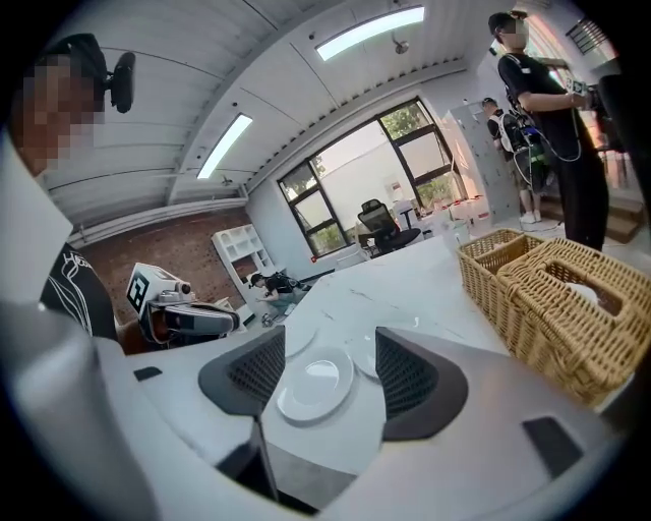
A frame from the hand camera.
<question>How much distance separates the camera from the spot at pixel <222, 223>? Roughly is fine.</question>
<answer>3.11 m.</answer>
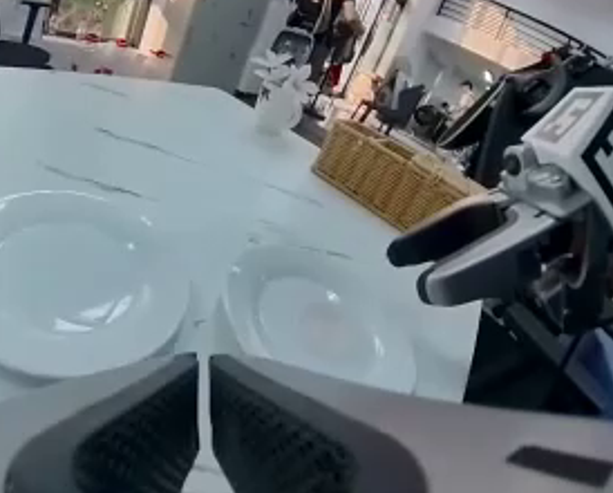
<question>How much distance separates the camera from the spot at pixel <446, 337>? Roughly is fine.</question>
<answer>0.35 m.</answer>
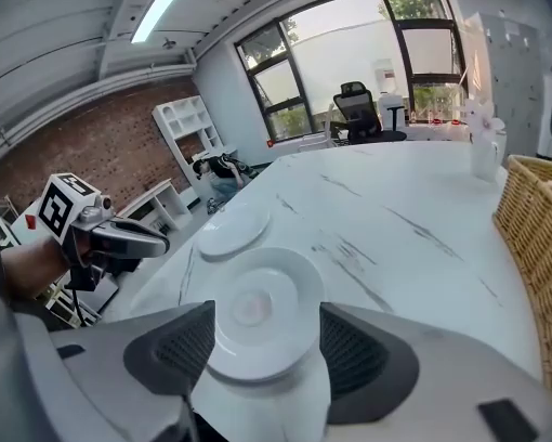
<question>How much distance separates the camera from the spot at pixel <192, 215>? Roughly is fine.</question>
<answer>2.78 m.</answer>
